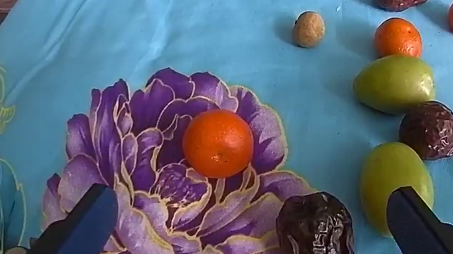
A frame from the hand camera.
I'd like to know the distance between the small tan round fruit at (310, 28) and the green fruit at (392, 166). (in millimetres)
Approximately 117 millimeters.
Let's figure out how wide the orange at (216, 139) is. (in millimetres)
Approximately 39 millimeters.
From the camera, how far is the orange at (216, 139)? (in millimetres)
Approximately 168 millimeters.
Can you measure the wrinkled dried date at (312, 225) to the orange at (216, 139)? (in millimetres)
Approximately 66 millimeters.
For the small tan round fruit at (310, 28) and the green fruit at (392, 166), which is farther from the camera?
The small tan round fruit.
